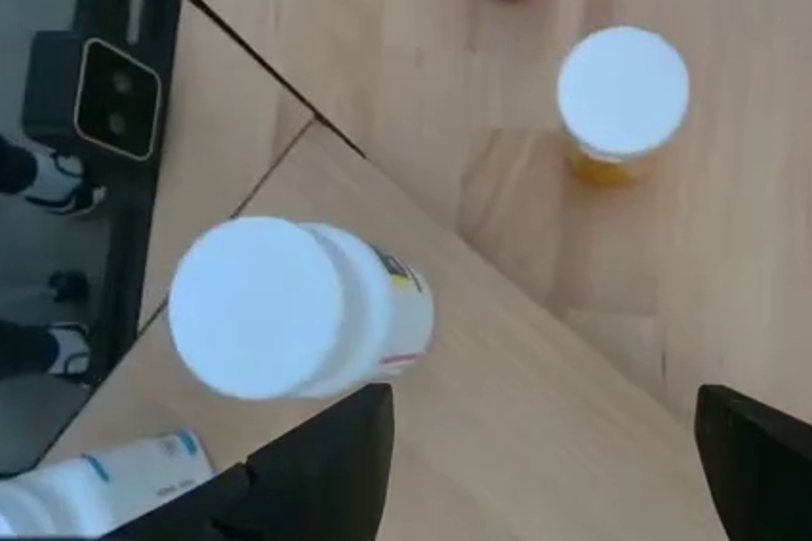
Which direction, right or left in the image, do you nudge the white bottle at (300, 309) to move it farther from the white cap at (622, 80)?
Left
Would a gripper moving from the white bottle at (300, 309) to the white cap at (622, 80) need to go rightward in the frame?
Yes
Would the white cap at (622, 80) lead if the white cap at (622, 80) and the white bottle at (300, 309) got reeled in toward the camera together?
No
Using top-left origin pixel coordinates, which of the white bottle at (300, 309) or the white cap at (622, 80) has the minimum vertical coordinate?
The white cap
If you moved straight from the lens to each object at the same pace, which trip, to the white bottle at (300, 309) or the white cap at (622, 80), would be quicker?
The white bottle
